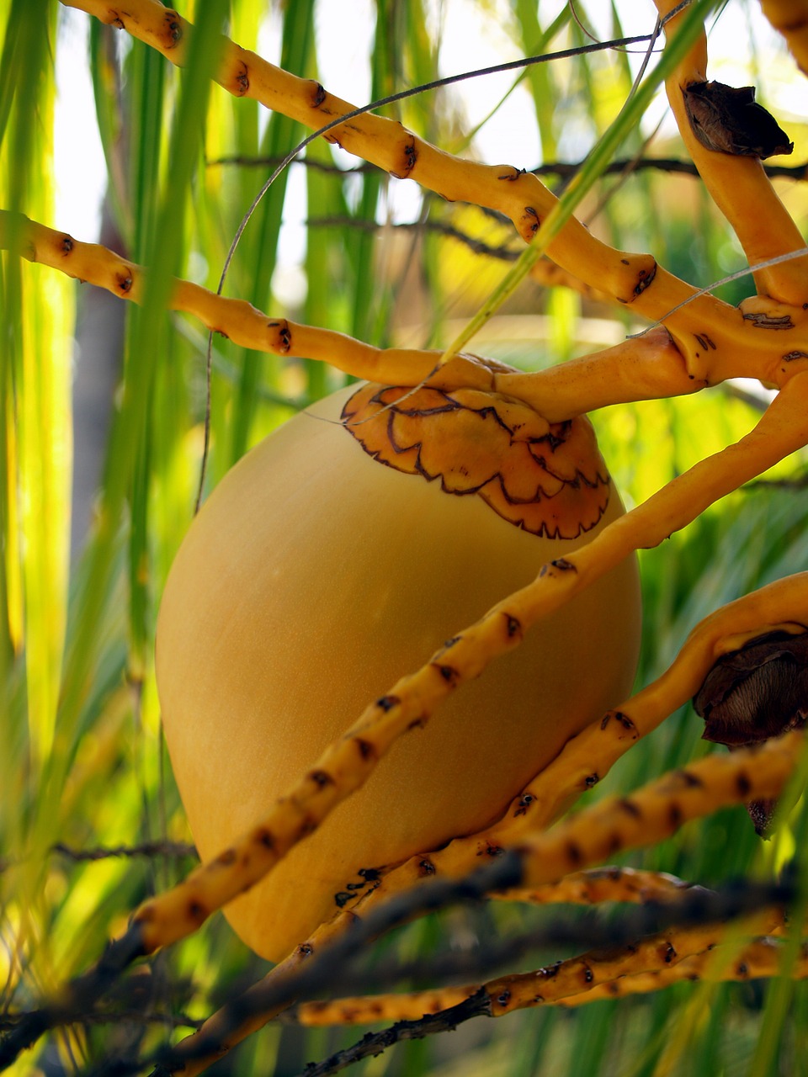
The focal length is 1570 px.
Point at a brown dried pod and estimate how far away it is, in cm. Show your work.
Position in the image: (734, 121)
Endpoints: (682, 92), (789, 152)
Size in pixels = sqrt((789 - 682)^2 + (152 - 92)^2) = 123 px
Actual size: about 4.0 cm
Depth = focal length * actual size / size in pixels = 1570 * 4.0 / 123 = 51.1 cm
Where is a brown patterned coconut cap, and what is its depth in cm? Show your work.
Position in the image: (488, 453)
Endpoints: (346, 403), (608, 496)
Size in pixels = sqrt((608 - 346)^2 + (496 - 403)^2) = 278 px
Actual size: about 10.1 cm
Depth = focal length * actual size / size in pixels = 1570 * 10.1 / 278 = 57.0 cm
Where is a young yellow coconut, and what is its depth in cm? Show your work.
Position in the image: (376, 612)
Endpoints: (225, 910), (527, 406)
Size in pixels = sqrt((527 - 225)^2 + (910 - 406)^2) = 588 px
Actual size: about 20.7 cm
Depth = focal length * actual size / size in pixels = 1570 * 20.7 / 588 = 55.3 cm
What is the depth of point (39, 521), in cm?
71.2
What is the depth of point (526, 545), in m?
0.55
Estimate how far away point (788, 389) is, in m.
0.51
